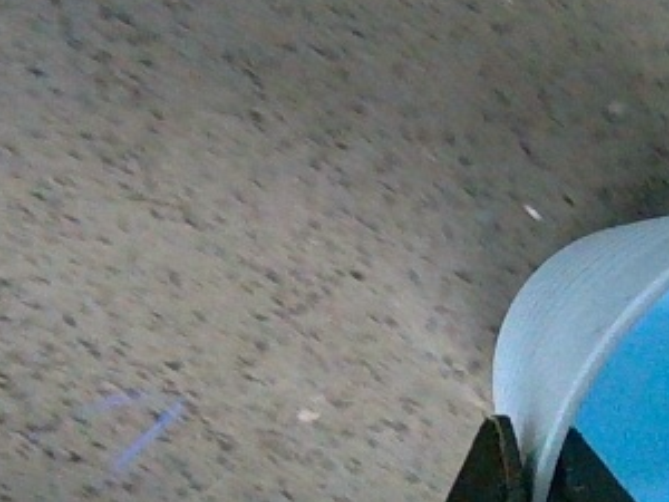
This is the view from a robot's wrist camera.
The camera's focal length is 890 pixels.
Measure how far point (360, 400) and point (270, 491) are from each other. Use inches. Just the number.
1.0
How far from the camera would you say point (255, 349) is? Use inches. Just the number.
7.3
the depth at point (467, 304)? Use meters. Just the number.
0.185
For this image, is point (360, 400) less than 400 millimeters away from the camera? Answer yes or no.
Yes
